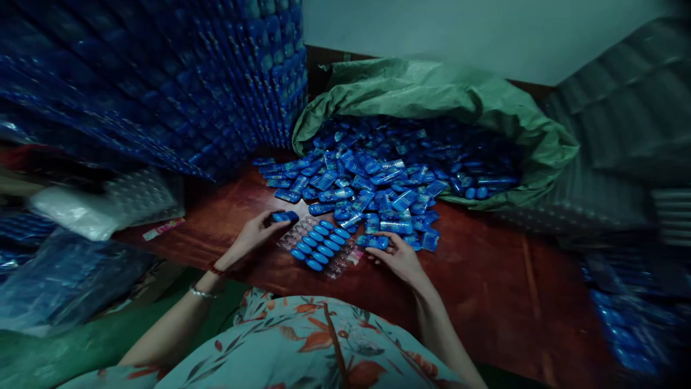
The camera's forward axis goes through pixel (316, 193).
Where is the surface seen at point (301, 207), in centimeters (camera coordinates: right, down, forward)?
(-4.1, 4.9, 45.6)

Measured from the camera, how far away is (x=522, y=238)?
0.44 m

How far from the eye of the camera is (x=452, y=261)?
0.40 metres

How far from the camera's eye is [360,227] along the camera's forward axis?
0.43 meters

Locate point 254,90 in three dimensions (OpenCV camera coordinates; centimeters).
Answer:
(-12.7, -28.1, 35.0)

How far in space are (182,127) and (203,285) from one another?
368mm

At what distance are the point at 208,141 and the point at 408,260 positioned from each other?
0.52 m

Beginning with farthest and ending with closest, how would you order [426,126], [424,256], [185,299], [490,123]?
[426,126] → [424,256] → [490,123] → [185,299]

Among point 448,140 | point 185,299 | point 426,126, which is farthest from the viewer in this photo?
point 426,126

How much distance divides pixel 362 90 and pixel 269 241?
48.9 cm

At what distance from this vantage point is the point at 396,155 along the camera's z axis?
489 millimetres

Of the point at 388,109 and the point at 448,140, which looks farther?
the point at 448,140

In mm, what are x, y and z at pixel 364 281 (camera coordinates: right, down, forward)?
(104, 255, 368)

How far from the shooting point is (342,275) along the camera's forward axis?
1.233ft

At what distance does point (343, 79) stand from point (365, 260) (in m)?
0.73

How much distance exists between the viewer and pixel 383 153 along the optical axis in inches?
18.66

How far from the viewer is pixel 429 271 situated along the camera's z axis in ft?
1.27

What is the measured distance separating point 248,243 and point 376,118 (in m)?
0.56

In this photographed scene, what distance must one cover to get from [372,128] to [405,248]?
0.45 metres

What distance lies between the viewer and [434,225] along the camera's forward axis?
435 millimetres

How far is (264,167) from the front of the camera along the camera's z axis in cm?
50.8

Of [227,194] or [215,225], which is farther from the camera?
[227,194]

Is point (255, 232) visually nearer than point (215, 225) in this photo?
Yes
